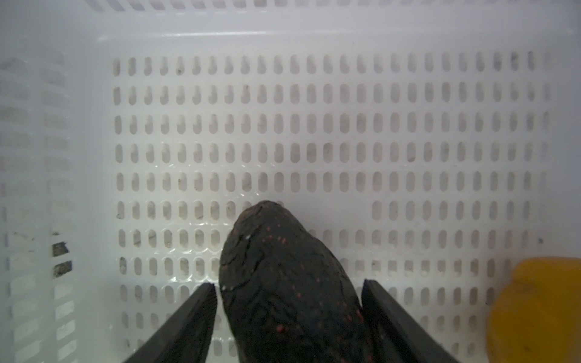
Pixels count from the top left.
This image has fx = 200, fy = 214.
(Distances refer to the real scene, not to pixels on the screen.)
Between the point at (488, 156) and the point at (489, 342), how far is it?
9.6 cm
What depth does the camera see the point at (488, 156) at?
12.0 cm
What depth would a depth sensor at the camera report for the point at (93, 327)?
12.2 cm
Find the distance between the point at (56, 59) and the camera.
10.4 cm
What's the z-distance of the point at (85, 29) from the camera?
11.0 cm
